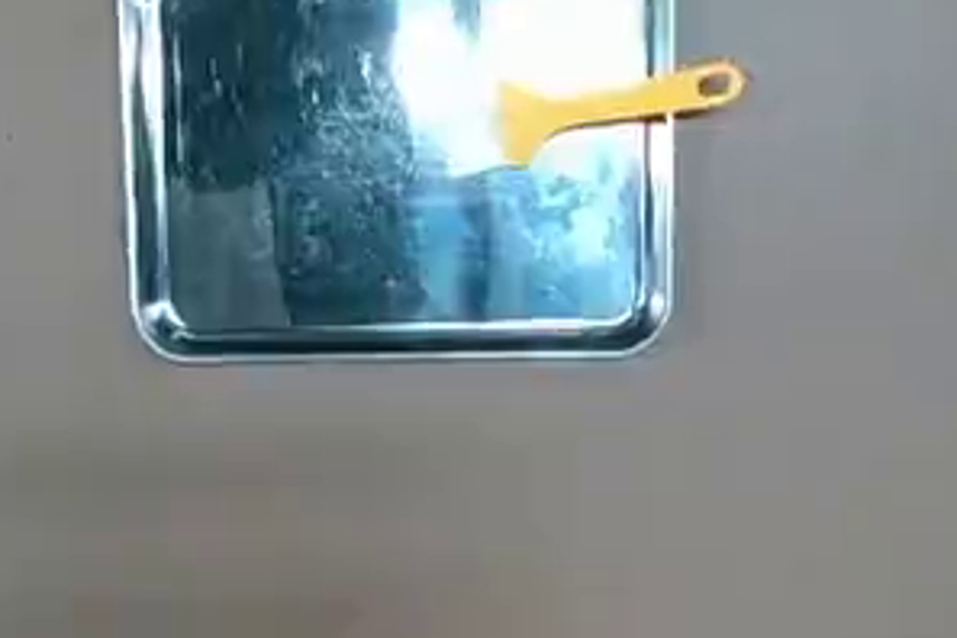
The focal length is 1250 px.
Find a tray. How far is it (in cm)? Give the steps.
Pixel: (323, 201)
Edges: (128, 146), (669, 139)
Size in pixels = √((669 - 128)² + (146 - 139)²) = 541 px
Actual size ≈ 26.6 cm
Depth = focal length × actual size / size in pixels = 1250 × 26.6 / 541 = 61.5 cm
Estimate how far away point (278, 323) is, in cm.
63.3
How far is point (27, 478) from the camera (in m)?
0.649
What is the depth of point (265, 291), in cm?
63.1
